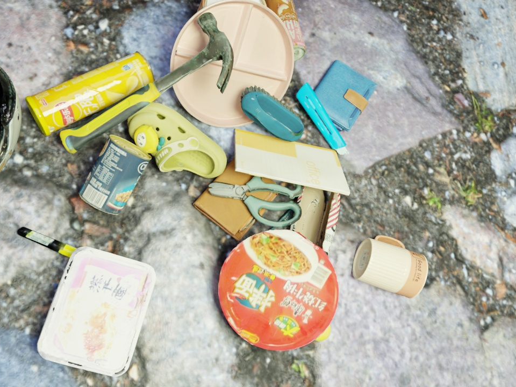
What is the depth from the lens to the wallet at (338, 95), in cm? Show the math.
Edge pixels: (371, 80), (337, 129)
Physical size across the line of sight ≈ 12.0 cm
Size in pixels = √((371 − 337)² + (129 − 80)²) = 60 px
Focal length ≈ 490 px
Distance = focal length × physical size / size in pixels = 490 × 12.0 / 60 = 98.0 cm
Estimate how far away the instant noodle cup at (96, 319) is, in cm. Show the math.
Edge pixels: (112, 253), (77, 368)
Physical size across the line of sight ≈ 18.7 cm
Size in pixels = √((112 − 77)² + (368 − 253)²) = 120 px
Distance = focal length × physical size / size in pixels = 490 × 18.7 / 120 = 76.4 cm
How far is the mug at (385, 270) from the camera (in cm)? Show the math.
Edge pixels: (355, 252), (427, 277)
Physical size across the line of sight ≈ 13.8 cm
Size in pixels = √((427 − 355)² + (277 − 252)²) = 76 px
Distance = focal length × physical size / size in pixels = 490 × 13.8 / 76 = 89.0 cm
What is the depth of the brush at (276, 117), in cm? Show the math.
Edge pixels: (242, 92), (299, 138)
Physical size across the line of sight ≈ 13.5 cm
Size in pixels = √((299 − 242)² + (138 − 92)²) = 73 px
Distance = focal length × physical size / size in pixels = 490 × 13.5 / 73 = 90.6 cm
